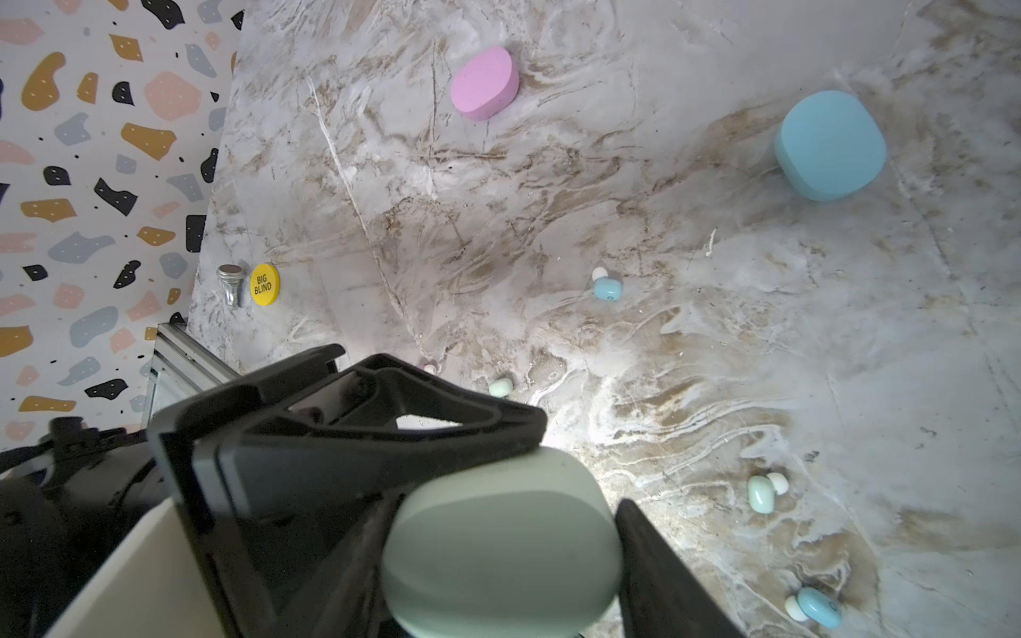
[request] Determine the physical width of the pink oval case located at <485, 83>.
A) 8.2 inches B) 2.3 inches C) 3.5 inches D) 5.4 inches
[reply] B
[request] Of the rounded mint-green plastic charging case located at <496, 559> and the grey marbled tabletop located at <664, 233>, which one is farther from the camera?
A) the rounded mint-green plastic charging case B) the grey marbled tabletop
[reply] B
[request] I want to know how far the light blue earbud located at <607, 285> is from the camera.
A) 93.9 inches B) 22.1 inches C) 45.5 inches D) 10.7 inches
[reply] D
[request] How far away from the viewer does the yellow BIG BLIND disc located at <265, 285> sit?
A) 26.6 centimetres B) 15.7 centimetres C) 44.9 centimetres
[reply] C
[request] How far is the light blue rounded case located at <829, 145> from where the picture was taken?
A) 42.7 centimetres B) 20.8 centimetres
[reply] B
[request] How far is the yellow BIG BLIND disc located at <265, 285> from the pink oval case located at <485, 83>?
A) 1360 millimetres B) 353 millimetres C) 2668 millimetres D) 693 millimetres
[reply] B
